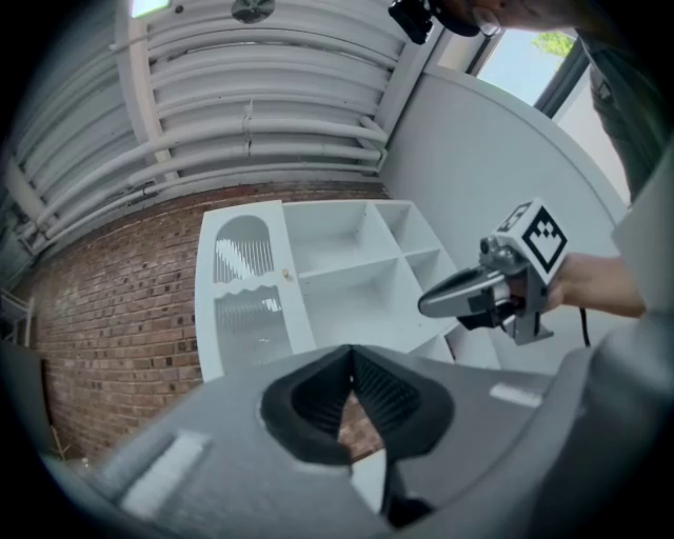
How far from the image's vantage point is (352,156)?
3.336 ft

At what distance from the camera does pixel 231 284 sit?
384 mm

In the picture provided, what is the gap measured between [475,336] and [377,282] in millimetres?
550

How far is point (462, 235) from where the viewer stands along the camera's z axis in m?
0.821

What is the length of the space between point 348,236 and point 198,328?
2.537ft

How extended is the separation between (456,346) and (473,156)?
1054 mm

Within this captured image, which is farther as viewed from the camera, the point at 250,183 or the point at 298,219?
the point at 250,183

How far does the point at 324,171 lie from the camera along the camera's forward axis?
1252mm

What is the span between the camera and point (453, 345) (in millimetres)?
702

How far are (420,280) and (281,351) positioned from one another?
78.2 centimetres

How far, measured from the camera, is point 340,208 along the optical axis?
696mm

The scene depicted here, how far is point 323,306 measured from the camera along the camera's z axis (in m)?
0.665

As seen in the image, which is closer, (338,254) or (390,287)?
(390,287)

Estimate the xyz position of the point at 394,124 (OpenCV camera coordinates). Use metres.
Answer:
(0.422, -1.140, 0.974)

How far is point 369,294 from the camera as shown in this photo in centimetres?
74.7

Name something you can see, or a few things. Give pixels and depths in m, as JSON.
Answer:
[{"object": "door", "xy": [248, 291], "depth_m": 0.393}]

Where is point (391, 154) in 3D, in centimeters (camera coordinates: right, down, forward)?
(44.5, -101.7, 120.8)

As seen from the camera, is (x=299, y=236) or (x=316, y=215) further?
(x=299, y=236)
